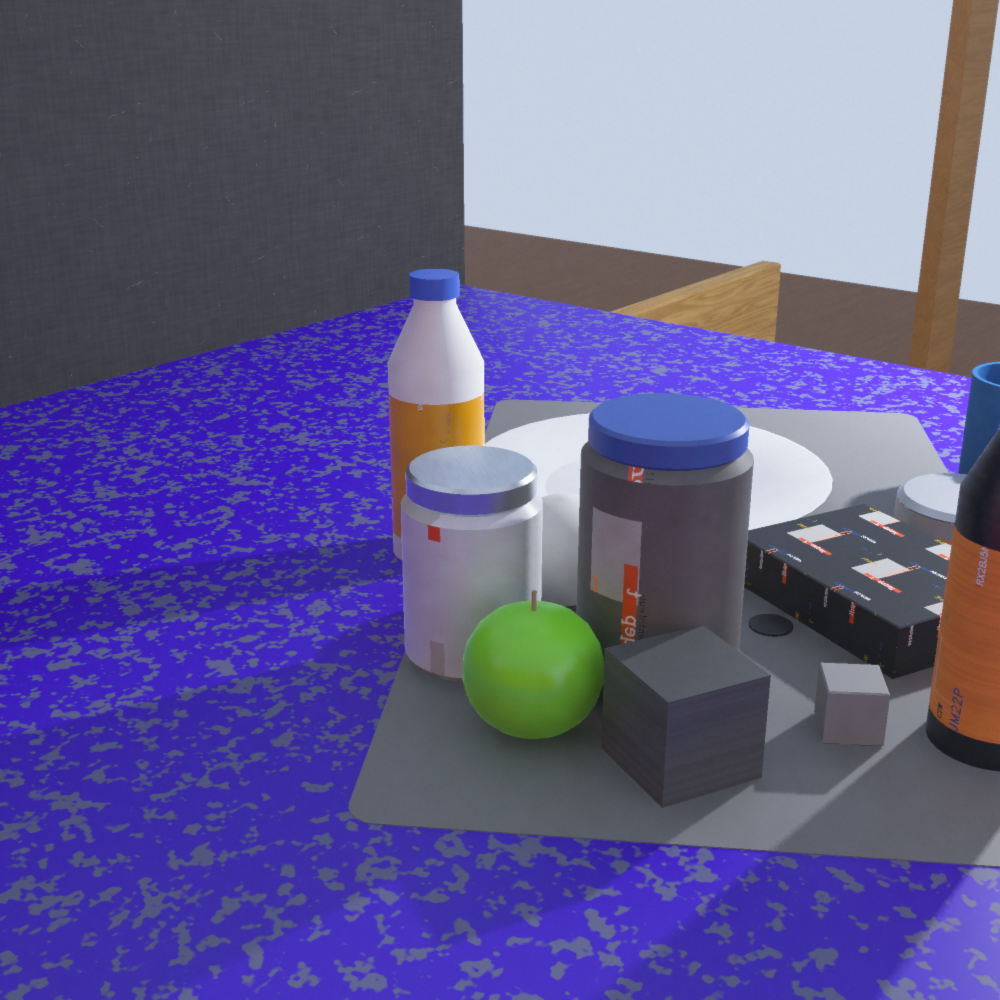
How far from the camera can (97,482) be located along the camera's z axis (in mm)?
971

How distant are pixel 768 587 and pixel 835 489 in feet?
0.666

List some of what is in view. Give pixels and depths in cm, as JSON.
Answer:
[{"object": "jar", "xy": [663, 518], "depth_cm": 62.1}, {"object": "block", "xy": [684, 714], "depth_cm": 58.1}]

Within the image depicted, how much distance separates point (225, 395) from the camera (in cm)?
116.9

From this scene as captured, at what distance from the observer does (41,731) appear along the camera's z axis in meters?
0.655

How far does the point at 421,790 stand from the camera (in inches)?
23.92

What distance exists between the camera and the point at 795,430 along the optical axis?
1081 mm

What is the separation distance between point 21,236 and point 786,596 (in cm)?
72.2

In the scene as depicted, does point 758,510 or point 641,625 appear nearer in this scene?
point 641,625

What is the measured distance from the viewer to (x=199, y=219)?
1.255m

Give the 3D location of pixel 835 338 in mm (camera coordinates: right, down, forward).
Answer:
(1191, -573, 4676)

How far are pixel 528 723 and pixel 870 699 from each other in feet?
0.542

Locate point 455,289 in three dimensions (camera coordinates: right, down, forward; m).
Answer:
(-0.027, -0.126, 0.789)

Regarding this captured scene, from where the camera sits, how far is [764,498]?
3.031 feet

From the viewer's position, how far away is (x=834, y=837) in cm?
57.5

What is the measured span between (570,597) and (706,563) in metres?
0.140

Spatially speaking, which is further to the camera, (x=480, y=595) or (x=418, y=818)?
(x=480, y=595)

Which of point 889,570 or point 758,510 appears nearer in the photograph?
point 889,570
